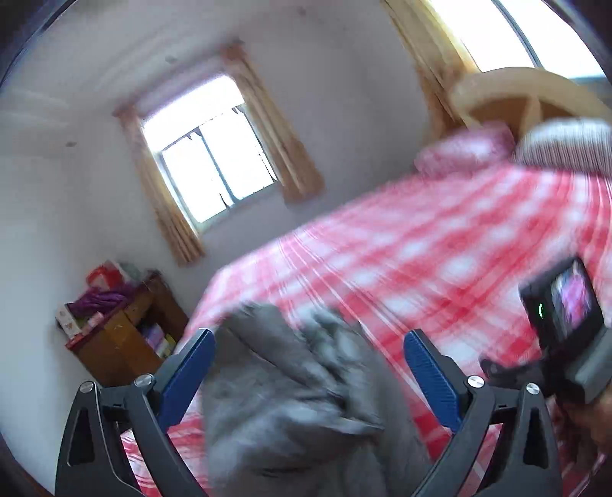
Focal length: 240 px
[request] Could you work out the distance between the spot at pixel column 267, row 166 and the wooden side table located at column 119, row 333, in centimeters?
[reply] 187.1 centimeters
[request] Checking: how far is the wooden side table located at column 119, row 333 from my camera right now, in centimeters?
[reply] 116.5 centimeters
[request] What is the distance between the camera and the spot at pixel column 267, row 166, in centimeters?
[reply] 205.1 centimeters
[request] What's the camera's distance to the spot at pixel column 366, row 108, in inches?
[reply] 74.3 inches
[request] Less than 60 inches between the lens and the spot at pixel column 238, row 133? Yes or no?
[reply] no
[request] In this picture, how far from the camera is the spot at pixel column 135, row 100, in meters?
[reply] 1.462 meters
